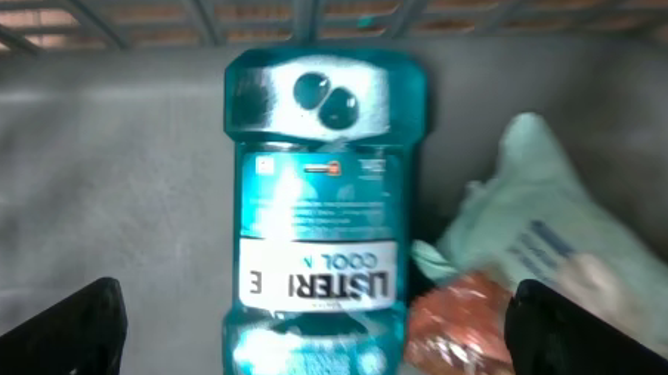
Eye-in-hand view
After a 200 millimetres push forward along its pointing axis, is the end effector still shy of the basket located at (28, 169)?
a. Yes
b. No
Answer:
b
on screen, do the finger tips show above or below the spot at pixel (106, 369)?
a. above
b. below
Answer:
a
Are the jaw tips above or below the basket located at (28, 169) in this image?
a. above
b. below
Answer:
b
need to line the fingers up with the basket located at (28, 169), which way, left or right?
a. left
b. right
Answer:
a
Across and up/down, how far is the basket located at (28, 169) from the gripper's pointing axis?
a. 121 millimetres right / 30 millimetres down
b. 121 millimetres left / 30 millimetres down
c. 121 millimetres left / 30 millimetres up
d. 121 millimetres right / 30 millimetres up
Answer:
b
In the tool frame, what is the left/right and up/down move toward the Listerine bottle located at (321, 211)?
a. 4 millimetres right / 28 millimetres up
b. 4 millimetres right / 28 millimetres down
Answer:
b
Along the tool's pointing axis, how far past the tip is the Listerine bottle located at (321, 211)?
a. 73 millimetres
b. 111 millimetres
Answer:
a
